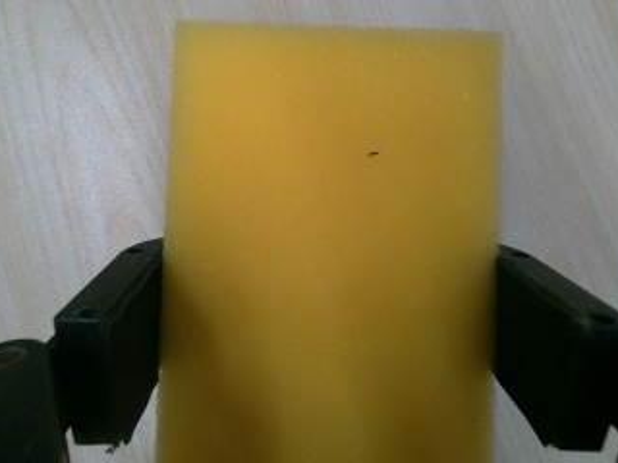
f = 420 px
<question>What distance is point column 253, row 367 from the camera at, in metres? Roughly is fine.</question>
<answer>It's roughly 0.07 metres from the lens.</answer>
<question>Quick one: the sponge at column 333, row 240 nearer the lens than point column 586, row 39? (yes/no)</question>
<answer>yes</answer>
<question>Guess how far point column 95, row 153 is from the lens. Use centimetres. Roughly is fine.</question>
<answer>It's roughly 11 centimetres from the lens.</answer>
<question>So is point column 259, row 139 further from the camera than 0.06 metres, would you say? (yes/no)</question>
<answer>yes</answer>
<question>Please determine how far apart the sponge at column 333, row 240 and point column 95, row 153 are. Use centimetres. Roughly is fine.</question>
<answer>That's roughly 8 centimetres.</answer>
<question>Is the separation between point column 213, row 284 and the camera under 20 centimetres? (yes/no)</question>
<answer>yes</answer>
